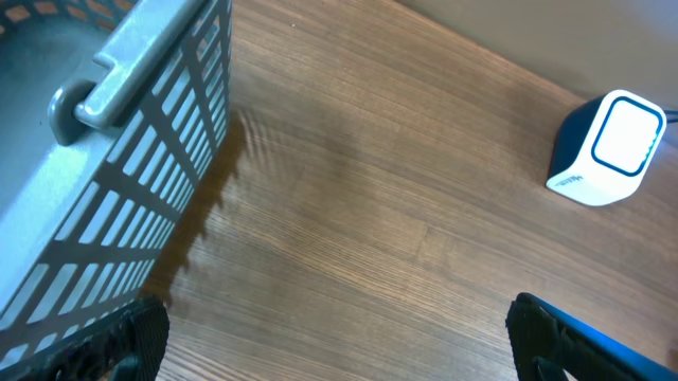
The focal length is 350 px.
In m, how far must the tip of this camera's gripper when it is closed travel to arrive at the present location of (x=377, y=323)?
0.307

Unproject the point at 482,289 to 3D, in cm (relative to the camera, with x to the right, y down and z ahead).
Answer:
(17.1, 11.7, 41.0)

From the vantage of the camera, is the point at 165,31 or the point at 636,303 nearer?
the point at 165,31

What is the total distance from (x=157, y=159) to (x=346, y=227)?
0.240 meters

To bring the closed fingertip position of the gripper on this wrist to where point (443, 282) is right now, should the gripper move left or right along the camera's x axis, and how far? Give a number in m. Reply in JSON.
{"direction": "right", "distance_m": 0.123}

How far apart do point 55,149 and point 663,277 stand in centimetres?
65.2

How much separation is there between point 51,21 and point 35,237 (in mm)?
360

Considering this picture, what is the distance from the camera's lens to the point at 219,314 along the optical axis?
350mm

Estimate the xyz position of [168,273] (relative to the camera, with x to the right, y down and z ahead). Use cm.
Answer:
(-17.4, 8.3, 34.9)

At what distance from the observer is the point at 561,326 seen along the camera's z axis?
0.073m

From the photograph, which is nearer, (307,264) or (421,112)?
(307,264)

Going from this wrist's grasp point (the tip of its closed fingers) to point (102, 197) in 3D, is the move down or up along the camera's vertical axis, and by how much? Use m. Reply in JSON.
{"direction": "up", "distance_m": 0.031}

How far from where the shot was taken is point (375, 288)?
0.387 metres

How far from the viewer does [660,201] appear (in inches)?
19.32

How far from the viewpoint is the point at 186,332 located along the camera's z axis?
34.0 centimetres

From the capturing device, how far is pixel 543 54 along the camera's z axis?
471mm

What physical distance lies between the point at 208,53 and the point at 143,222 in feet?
0.370

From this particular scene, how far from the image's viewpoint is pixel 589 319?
1.407 ft

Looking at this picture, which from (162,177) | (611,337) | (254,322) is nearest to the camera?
(162,177)

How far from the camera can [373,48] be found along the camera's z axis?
1.494ft

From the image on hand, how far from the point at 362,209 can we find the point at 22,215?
32.4cm

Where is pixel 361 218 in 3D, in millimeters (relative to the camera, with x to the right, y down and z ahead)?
(26, 31, 401)

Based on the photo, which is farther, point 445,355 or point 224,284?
point 445,355

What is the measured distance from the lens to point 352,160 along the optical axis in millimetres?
415

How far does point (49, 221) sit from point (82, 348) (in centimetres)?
6.1

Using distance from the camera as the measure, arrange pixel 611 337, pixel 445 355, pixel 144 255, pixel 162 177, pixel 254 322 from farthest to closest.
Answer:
pixel 611 337 > pixel 445 355 > pixel 254 322 > pixel 144 255 > pixel 162 177

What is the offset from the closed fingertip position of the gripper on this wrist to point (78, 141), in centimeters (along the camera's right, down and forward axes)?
(-8.1, -5.0, 1.1)
